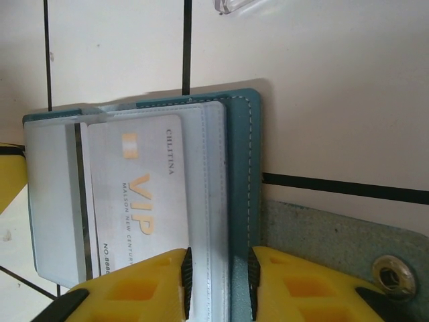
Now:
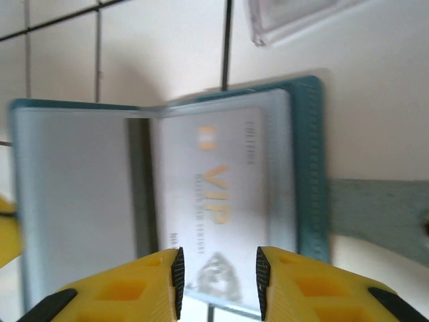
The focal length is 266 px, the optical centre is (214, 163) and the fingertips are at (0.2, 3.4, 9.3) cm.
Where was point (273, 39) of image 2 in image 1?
[239, 4]
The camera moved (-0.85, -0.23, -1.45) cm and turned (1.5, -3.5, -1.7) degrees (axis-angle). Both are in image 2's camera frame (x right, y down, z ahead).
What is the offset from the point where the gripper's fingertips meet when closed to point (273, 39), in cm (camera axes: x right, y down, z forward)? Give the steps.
Same point in image 1: (239, 4)
Lens distortion: small
With the camera's turn undone = (239, 4) rotated by (-1.5, 3.5, 1.7) degrees = (260, 13)
Shift in y = 13 - 39 = -26 px
Pixels from centre = 13 - 163 = -150 px
Depth = (focal length * move down - pixels from centre * move ahead) / shift = (266 * (-0.23) - (-150) * (-1.45)) / (-26) = (-61.18 - 217.5) / (-26) = -278.68 / (-26) = 10.7 cm
Right of the camera = (x - centre x) * depth / focal length = (273 - 214) * 10.7 / 266 = 2.4 cm
Down from the camera = (y - centre y) * depth / focal length = (39 - 163) * 10.7 / 266 = -5.0 cm
From the fingertips = (right, down, depth) - fingertips = (2.4, -5.0, 10.7) - (0.2, 3.4, 9.3) = (2.2, -8.4, 1.4) cm
If I closed now, would that point be between the fingertips? no
